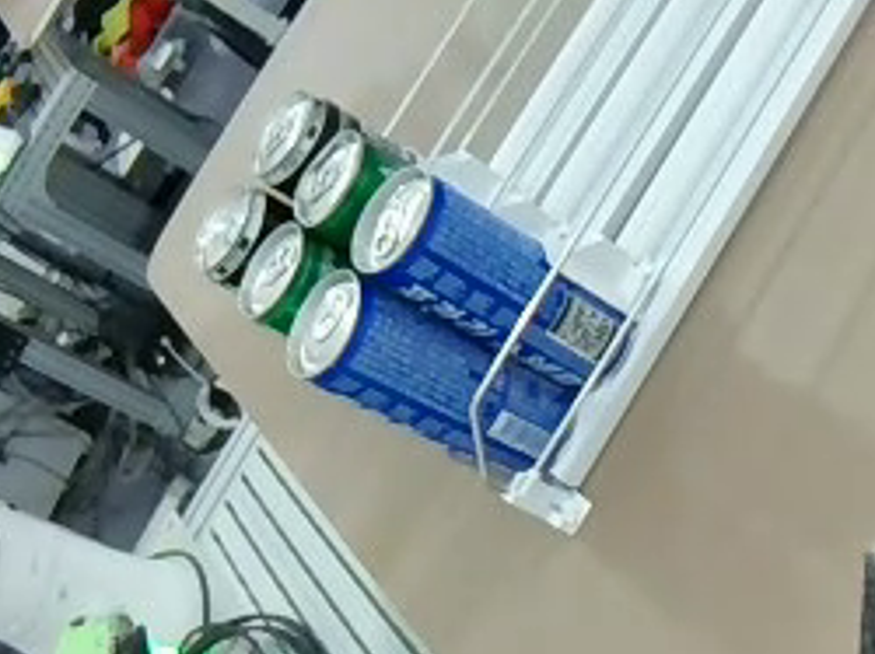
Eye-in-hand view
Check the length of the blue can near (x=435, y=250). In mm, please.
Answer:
131 mm
